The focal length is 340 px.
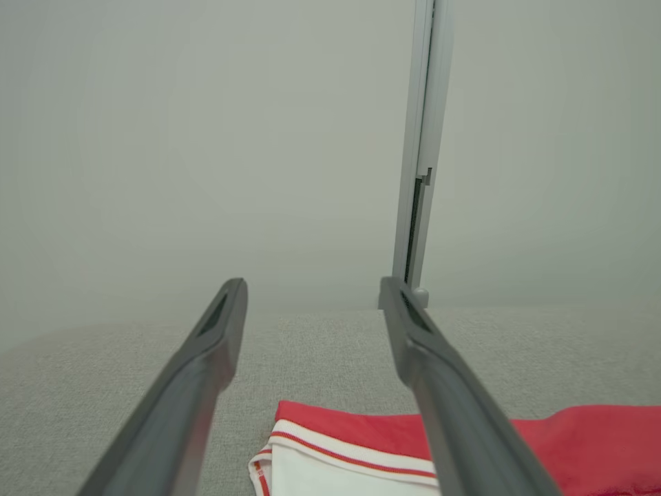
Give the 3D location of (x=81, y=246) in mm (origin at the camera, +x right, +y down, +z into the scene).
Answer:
(-531, -3, 699)

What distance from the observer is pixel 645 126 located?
681mm

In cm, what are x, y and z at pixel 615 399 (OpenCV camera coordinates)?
(24.4, 13.0, 27.6)

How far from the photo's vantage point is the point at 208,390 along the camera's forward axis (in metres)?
0.069

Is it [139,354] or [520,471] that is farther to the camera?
[139,354]

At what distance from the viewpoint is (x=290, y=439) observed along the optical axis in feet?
0.730

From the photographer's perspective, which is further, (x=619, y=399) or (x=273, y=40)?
(x=273, y=40)

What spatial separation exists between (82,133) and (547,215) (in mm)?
962

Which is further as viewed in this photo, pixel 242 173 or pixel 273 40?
pixel 242 173

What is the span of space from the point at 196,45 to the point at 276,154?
9.02 inches

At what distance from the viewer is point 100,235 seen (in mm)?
693

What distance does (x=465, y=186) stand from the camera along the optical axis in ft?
2.319

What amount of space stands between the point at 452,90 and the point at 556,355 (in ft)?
1.672

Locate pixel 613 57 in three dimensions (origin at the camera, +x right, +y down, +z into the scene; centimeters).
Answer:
(53.7, -36.2, 63.3)

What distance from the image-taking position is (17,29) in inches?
21.97

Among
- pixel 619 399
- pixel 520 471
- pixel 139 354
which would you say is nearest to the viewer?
pixel 520 471

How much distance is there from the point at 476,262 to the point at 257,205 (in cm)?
50.0

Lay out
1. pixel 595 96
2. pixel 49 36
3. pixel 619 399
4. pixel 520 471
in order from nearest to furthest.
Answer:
pixel 520 471
pixel 619 399
pixel 49 36
pixel 595 96

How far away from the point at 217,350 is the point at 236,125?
64.2cm

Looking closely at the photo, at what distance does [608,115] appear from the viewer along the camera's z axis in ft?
2.200

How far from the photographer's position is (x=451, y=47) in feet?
2.033

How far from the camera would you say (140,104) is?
618 mm

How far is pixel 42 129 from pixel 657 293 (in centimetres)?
142.6
